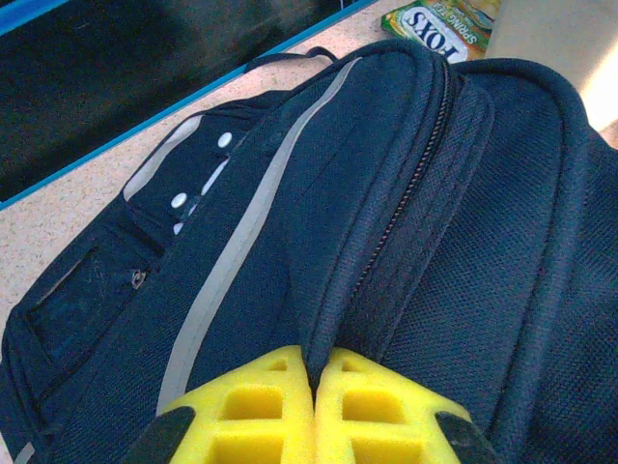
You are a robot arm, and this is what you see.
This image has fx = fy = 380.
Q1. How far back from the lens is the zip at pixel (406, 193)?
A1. approx. 91 millimeters

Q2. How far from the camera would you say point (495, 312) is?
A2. approx. 86 millimeters

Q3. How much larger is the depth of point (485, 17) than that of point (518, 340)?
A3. approx. 326 millimeters

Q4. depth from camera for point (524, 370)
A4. approx. 81 millimeters

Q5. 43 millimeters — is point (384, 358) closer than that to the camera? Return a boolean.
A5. false

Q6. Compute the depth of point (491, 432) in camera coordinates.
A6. approx. 80 millimeters

